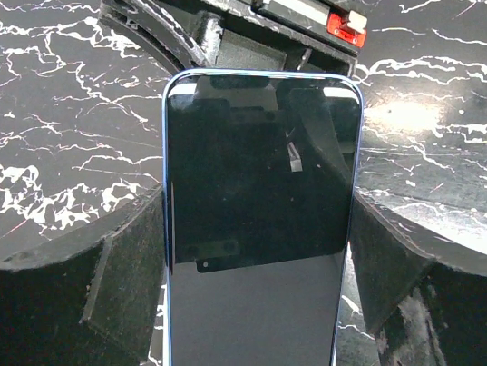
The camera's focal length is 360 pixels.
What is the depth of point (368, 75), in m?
0.365
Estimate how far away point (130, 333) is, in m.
0.098
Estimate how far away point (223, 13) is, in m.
0.126
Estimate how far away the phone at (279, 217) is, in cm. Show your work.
Actual span ≈ 7.0 cm
Edge pixels: (165, 217), (348, 217)
Apparent span = 348 - 165 = 183 px
Distance = focal length × actual span / apparent span = 360 × 7.0 / 183 = 13.8 cm
